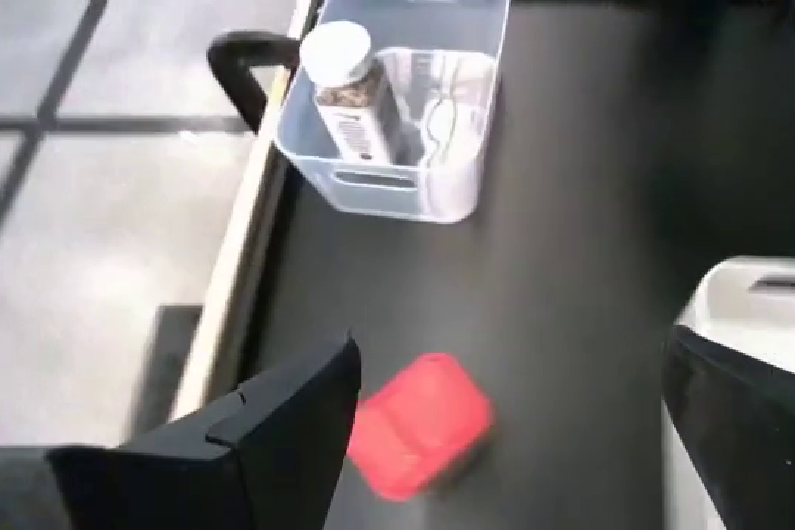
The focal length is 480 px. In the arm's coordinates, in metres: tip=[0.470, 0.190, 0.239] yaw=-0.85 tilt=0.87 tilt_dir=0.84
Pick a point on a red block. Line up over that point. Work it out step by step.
Red block: pixel (418, 421)
Spot straight below the gripper: (531, 473)
Offset right in the image ~ -0.059 m
Offset up in the image ~ 0.018 m
Image right, in the arm's axes = (cos(yaw), sin(yaw)) = (cos(-0.85), sin(-0.85)) = (0.660, -0.751)
Image up, in the arm's axes = (-sin(yaw), cos(yaw)) = (0.751, 0.660)
Move = offset right * image right + offset up * image up = -0.059 * (0.660, -0.751) + 0.018 * (0.751, 0.660) = (-0.025, 0.056) m
Target = tip + move = (0.470, 0.190) + (-0.025, 0.056) = (0.445, 0.246) m
Length of the move = sqrt((-0.025)**2 + 0.056**2) = 0.061 m
Lined up to begin with (within 0.02 m)? 0.061 >= 0.02, so no
